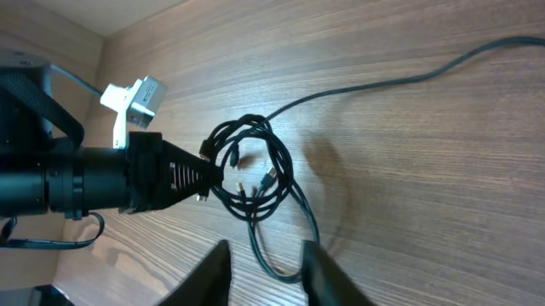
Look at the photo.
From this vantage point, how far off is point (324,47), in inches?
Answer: around 16.4 in
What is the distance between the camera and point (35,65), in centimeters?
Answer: around 18.7 cm
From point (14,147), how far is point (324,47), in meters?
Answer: around 0.379 m
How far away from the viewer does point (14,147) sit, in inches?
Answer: around 7.9 in
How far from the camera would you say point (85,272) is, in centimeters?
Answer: around 71.6 cm
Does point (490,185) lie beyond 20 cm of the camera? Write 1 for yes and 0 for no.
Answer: 1
